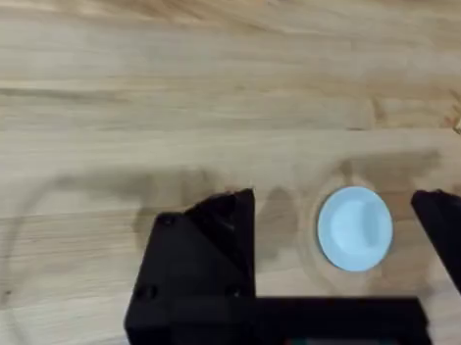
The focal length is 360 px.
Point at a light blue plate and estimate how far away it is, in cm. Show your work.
Pixel: (355, 226)
Endpoints: (355, 186), (355, 271)
Apparent span = 271 − 186 = 85 px
True span ≈ 11.3 cm
Distance = focal length × true span / apparent span = 360 × 11.3 / 85 = 47.9 cm
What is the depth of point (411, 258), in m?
0.517
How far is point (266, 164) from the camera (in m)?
0.462
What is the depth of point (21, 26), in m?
0.393
